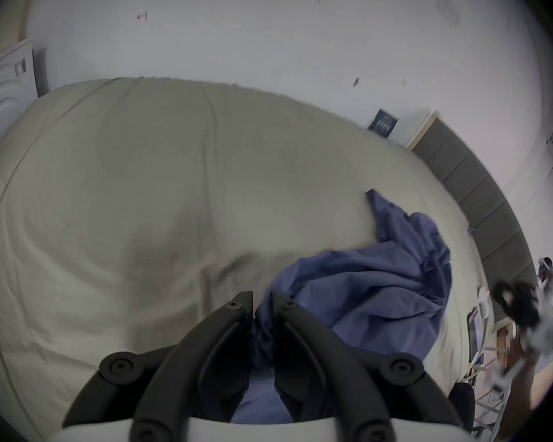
Figure out whether the surface at (307, 176) or the surface at (377, 162) is nearer the camera. Answer: the surface at (307, 176)
Tell me how far into the scene the surface at (192, 135) sits, measured from the camera. Answer: 29.8 cm
Which of the two, the surface at (358, 161) or the surface at (346, 184), is further from the camera? Answer: the surface at (358, 161)
What's the distance to the surface at (263, 217) from the camera position? Answer: 25.5 cm
What depth would a depth sensor at the camera report for the surface at (243, 201)? Answer: 25.6 cm
